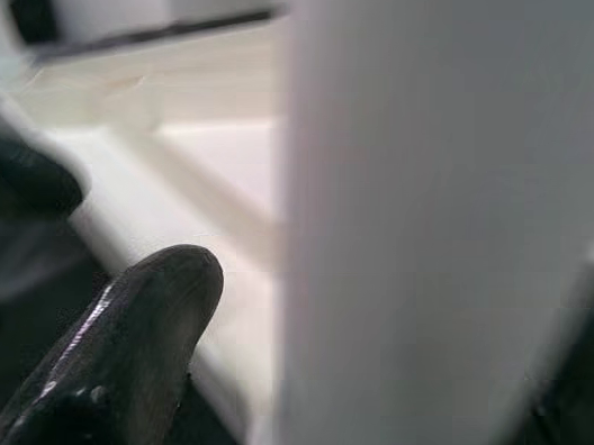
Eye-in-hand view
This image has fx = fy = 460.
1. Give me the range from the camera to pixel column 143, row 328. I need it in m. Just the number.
0.065
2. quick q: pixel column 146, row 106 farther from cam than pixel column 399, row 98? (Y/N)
Y
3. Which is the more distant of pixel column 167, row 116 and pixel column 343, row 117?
pixel column 167, row 116
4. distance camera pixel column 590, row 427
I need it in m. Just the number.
0.063
